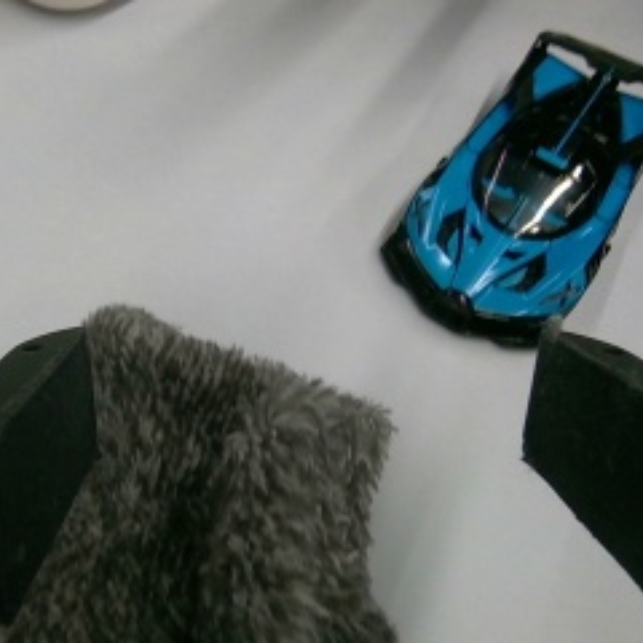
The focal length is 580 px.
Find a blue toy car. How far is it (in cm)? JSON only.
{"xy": [499, 245], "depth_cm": 20.0}
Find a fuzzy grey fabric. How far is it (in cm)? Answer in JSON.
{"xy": [215, 539], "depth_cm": 9.8}
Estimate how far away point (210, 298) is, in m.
0.20
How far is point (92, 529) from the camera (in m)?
0.11
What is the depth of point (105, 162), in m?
0.24
